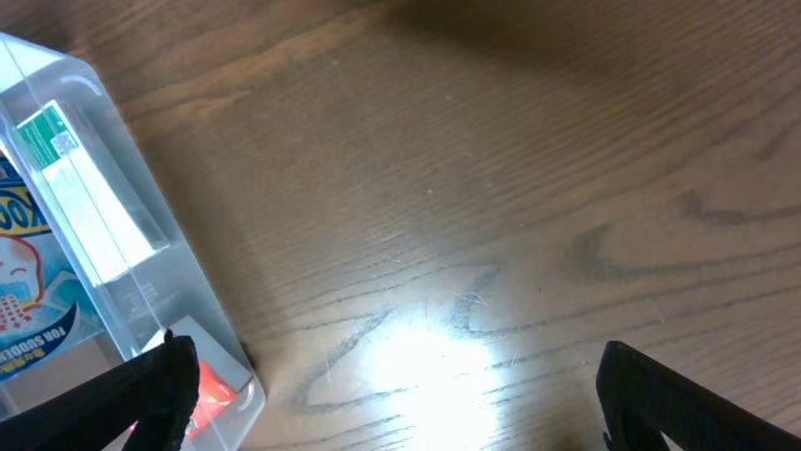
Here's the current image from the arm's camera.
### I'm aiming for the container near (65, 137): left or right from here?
left

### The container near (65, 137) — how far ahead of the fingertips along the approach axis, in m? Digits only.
0.194

